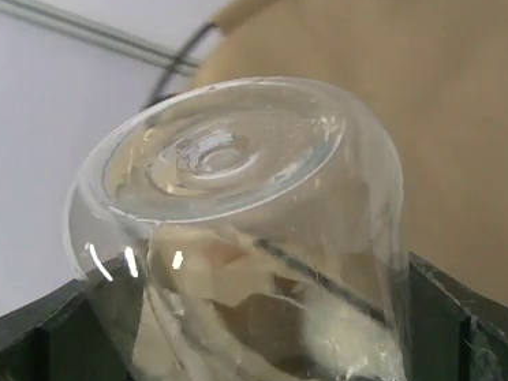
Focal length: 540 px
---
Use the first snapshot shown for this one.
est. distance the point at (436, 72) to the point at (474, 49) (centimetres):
3.6
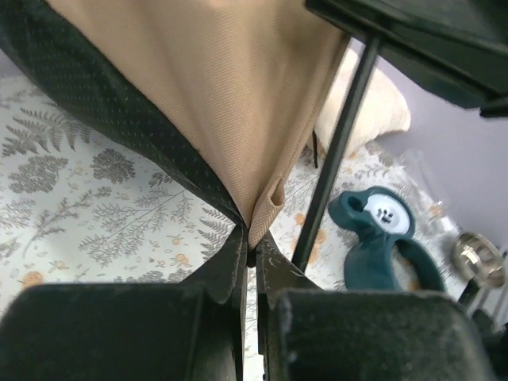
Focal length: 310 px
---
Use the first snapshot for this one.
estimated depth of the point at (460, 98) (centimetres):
39.2
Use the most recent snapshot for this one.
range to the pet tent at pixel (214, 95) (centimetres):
13.4
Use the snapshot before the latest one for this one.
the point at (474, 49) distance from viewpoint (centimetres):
40.0
